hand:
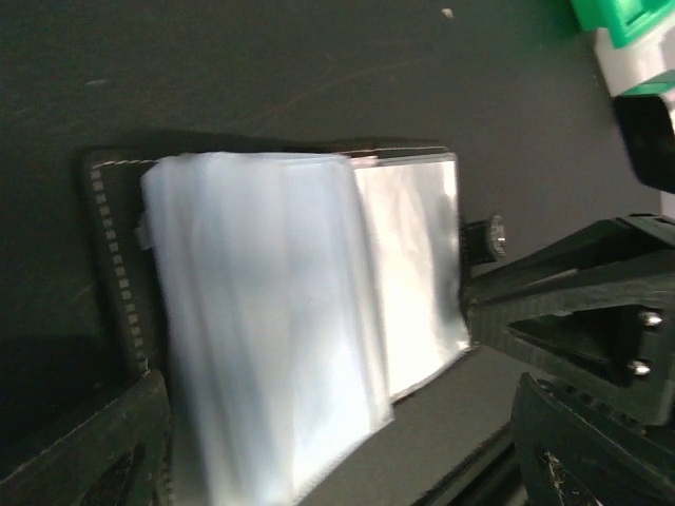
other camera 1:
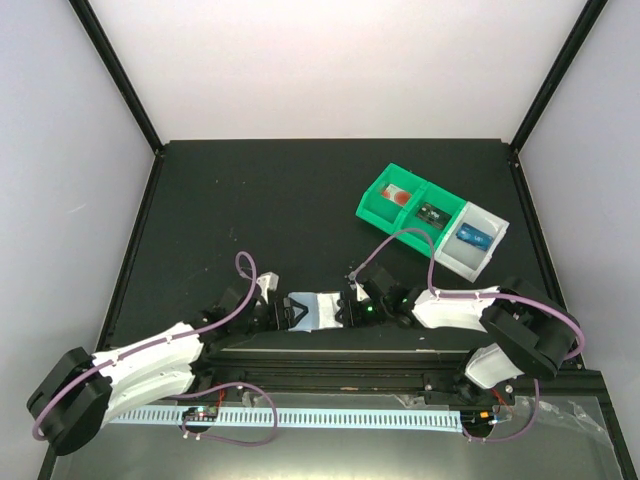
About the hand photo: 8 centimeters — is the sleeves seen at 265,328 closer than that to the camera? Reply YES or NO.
NO
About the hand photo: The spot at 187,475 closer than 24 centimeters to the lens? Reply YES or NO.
YES
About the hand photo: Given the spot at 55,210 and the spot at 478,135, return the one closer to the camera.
spot at 55,210
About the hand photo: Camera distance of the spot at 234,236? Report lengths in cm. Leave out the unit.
10.4
